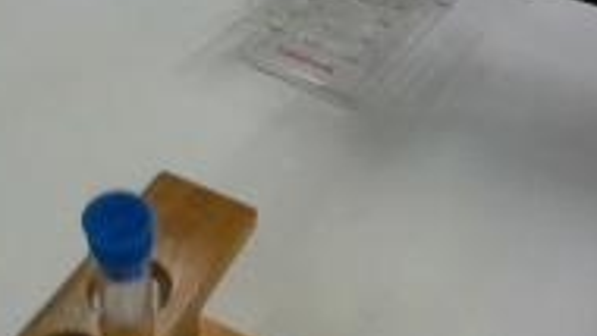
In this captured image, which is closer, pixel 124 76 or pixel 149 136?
pixel 149 136

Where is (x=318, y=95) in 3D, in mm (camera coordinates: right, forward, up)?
(11, 404, 42)

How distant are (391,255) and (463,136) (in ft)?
0.34

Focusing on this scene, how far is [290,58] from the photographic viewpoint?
40.8 cm

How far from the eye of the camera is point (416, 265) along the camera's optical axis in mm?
319

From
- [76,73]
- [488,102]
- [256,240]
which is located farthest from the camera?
[488,102]

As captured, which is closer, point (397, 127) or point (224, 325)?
point (224, 325)

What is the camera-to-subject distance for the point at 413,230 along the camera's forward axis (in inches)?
13.17

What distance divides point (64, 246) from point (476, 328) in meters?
0.18

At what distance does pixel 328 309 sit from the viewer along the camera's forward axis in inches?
11.56

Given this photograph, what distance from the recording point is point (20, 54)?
1.303 feet

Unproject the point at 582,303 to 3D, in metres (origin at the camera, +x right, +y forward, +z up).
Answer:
(0.124, 0.317, -0.059)

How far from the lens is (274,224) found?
12.80 inches

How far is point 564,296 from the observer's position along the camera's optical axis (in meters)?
0.32

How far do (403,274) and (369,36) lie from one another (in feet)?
0.50

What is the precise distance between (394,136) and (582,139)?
0.11m

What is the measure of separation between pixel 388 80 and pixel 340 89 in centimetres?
4.1

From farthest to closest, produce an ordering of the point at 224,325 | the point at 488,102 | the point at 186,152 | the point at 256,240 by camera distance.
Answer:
the point at 488,102 > the point at 186,152 > the point at 256,240 > the point at 224,325

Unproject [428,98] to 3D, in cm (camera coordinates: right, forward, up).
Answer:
(7.6, 41.5, 4.1)

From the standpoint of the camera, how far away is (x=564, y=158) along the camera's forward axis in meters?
0.39

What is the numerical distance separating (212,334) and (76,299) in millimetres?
89

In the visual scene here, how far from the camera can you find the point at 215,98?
0.39 meters

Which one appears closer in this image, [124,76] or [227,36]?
[124,76]
